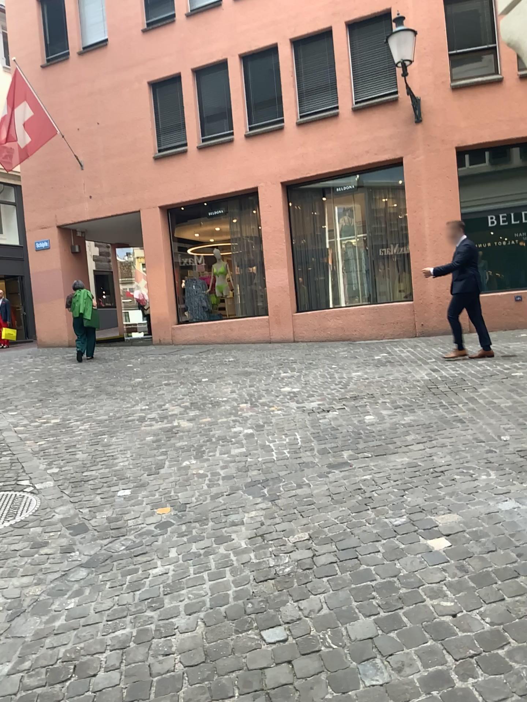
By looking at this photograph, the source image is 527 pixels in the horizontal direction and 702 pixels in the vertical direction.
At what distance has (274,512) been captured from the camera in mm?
3254

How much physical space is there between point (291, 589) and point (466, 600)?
688 millimetres

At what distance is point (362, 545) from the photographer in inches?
105

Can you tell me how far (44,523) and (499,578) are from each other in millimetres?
2562

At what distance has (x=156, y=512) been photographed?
3.50 m

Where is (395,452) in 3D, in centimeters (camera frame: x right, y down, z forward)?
(92, 76, 406)

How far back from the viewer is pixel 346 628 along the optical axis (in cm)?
212

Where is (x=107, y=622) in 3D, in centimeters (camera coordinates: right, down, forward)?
(-64, 115, 241)

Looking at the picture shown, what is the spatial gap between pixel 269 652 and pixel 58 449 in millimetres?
3422

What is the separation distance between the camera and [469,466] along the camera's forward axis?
11.6 ft

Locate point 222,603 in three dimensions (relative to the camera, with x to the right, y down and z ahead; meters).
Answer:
(-0.16, 1.07, 2.40)

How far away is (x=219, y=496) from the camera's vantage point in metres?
3.65

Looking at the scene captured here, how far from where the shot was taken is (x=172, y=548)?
2980 millimetres

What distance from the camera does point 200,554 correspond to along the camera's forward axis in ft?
9.41

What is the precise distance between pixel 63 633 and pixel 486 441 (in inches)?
115

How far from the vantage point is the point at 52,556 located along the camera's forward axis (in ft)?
10.1
